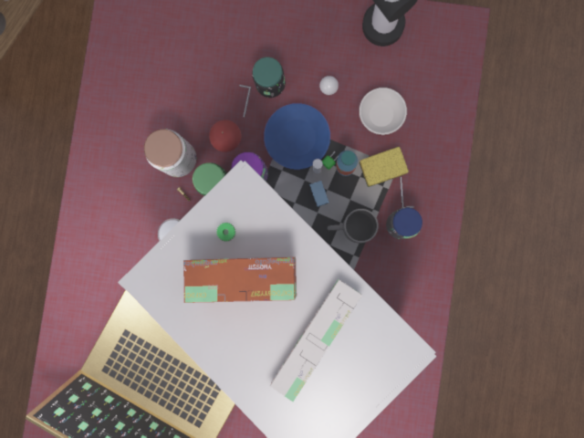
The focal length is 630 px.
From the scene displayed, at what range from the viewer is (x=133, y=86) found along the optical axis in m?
1.51

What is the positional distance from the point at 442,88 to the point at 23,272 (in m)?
1.53

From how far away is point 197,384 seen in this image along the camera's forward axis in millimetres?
1451

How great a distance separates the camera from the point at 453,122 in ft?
4.83

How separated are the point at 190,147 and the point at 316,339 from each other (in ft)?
2.10

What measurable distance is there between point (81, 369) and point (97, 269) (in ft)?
0.76

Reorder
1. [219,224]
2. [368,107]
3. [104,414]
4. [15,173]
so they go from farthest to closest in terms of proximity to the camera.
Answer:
1. [15,173]
2. [368,107]
3. [104,414]
4. [219,224]

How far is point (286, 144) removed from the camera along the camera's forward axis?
1481 mm

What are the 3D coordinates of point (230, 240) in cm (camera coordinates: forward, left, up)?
(100.6, 9.8, -3.4)

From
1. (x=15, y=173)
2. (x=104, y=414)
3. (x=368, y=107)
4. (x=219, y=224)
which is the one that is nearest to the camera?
(x=219, y=224)

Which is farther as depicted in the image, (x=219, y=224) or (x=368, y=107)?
(x=368, y=107)

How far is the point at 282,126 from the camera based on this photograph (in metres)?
1.48

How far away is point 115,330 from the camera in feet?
4.81

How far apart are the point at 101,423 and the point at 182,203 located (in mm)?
515

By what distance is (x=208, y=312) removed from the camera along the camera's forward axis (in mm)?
1001

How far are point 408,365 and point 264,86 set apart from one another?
2.320 feet

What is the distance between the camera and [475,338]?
2.10 meters

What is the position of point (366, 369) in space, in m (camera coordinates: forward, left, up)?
(0.987, -0.116, -0.234)

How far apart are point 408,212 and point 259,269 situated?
0.53 metres

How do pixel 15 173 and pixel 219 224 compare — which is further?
pixel 15 173

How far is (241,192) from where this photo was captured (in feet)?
3.31

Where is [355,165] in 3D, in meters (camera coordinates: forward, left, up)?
(1.380, -0.138, 0.116)

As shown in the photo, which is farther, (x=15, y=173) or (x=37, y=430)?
(x=15, y=173)
